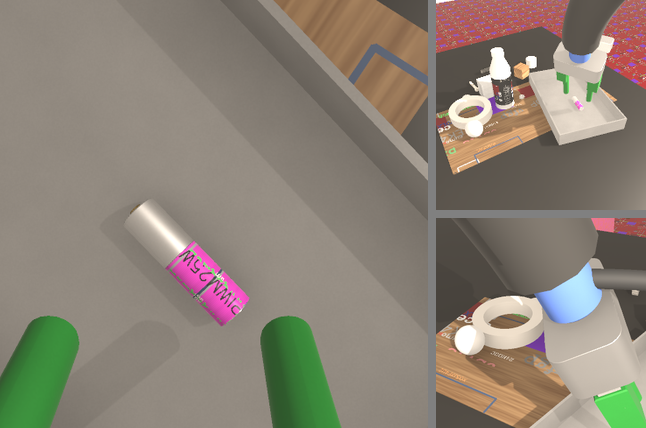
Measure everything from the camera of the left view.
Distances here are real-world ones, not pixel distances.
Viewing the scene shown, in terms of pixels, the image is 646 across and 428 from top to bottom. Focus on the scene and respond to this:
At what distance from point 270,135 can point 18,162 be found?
95 millimetres

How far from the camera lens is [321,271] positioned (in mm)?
168

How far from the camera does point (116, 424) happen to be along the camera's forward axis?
17.6cm

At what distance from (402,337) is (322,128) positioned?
8.1cm

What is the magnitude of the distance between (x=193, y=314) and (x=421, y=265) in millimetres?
84

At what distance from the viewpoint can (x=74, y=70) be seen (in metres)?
0.173

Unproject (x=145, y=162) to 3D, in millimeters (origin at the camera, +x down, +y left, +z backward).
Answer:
(-19, 25, -172)

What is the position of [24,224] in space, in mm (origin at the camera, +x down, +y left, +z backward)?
(4, 72, -176)

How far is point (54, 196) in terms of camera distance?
0.573 ft

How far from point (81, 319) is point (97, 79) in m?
0.090

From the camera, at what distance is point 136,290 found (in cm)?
17.3

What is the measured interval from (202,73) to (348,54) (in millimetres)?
54

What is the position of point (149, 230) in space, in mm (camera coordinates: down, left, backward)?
(6, 22, -158)

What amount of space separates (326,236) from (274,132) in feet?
0.138

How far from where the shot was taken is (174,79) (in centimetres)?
17.0

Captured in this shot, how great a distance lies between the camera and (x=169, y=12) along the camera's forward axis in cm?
16.9

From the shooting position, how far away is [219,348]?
172mm

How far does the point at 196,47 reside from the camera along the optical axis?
169mm
